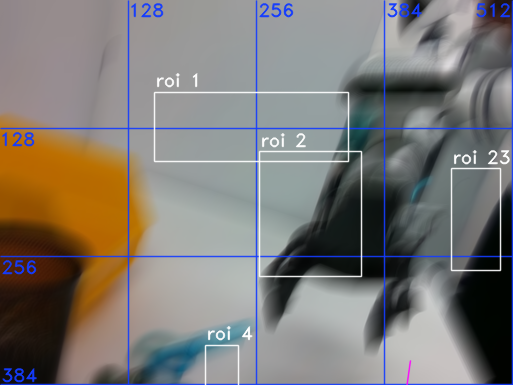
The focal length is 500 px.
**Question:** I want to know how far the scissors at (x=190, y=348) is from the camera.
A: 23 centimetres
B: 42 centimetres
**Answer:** B

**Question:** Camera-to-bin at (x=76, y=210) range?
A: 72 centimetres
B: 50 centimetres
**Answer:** B

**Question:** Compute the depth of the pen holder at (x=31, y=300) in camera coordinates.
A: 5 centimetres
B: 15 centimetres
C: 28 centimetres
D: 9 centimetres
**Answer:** C

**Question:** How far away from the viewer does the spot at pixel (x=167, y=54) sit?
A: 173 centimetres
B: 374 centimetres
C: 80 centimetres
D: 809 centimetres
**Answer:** C

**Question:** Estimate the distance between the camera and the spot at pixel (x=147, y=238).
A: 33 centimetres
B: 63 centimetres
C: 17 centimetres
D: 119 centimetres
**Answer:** B

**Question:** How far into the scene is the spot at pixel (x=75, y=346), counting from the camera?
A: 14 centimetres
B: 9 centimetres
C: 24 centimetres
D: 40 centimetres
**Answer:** D

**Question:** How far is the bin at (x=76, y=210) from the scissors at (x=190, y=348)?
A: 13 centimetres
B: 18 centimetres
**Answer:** B

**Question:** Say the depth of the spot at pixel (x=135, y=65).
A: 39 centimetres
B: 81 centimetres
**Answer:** B

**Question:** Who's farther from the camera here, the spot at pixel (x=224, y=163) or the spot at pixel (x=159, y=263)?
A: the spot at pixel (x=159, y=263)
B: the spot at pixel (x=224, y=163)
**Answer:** B

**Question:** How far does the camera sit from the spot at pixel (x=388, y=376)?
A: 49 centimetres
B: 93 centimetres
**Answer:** A

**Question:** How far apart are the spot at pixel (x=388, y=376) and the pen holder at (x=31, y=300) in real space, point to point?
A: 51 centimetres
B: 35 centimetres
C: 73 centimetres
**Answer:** B

